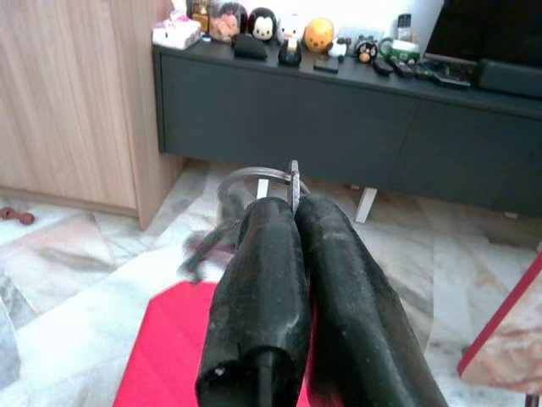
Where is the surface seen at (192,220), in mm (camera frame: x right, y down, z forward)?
(-266, 83, 1169)

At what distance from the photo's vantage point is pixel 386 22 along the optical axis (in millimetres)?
1216

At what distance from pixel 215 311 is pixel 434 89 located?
109.2 cm

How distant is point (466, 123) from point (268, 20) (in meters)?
0.713

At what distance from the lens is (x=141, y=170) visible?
1.006 meters

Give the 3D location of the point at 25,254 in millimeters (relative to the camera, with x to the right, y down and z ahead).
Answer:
(-703, 168, 972)

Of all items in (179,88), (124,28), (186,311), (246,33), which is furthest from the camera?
(246,33)

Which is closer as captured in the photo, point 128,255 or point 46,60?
point 46,60

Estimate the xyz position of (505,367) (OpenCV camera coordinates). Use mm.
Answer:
(401, 291, 571)

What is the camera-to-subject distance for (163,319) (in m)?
0.415

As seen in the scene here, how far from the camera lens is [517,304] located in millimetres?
490

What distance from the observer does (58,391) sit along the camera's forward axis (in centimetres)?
72.0

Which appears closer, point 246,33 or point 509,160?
point 509,160

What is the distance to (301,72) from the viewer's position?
0.939m

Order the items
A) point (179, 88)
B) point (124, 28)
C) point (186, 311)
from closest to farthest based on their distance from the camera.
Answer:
point (186, 311), point (124, 28), point (179, 88)

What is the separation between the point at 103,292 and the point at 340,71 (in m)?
0.910

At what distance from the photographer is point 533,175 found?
3.409 ft

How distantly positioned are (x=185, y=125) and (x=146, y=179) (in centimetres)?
20.9

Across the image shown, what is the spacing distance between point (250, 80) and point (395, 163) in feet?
1.681

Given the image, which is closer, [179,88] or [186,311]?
[186,311]

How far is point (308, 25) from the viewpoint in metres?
1.169

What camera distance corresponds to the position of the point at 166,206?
1208 millimetres

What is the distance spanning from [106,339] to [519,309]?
84.7 cm
